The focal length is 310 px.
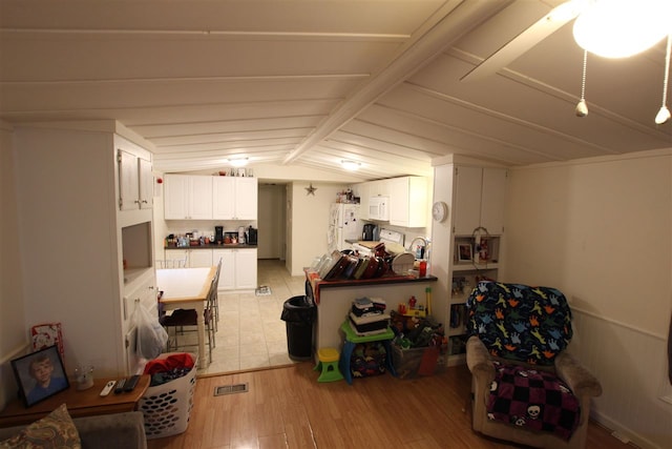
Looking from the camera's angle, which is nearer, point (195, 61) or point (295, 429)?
point (195, 61)

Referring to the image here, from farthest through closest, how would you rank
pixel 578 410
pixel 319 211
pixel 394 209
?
pixel 319 211 → pixel 394 209 → pixel 578 410

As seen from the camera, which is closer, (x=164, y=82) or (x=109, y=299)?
(x=164, y=82)

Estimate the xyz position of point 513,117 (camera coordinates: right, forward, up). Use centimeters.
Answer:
(117, 202, 70)

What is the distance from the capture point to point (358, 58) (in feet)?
4.97

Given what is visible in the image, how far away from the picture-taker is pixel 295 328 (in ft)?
10.8

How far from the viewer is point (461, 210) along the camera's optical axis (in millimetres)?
3248

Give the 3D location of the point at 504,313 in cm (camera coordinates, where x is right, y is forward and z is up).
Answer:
(149, 272, -79)

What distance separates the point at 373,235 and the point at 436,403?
3705mm

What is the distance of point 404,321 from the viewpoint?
3.28 meters

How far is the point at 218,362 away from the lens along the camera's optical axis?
330 cm

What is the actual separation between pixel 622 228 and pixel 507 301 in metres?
1.02

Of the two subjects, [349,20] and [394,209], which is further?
[394,209]

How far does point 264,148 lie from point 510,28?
10.4 ft

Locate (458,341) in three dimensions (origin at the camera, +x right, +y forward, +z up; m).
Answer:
(1.37, 3.45, -1.31)

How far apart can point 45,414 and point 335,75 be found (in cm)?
255

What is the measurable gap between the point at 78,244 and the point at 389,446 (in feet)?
8.40

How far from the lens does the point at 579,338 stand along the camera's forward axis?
274 cm

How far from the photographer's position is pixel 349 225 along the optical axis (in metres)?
6.34

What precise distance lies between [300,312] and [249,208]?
3.00m

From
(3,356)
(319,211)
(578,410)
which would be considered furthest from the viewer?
(319,211)

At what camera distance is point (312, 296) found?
11.3ft

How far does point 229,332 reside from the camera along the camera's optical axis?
13.2 feet
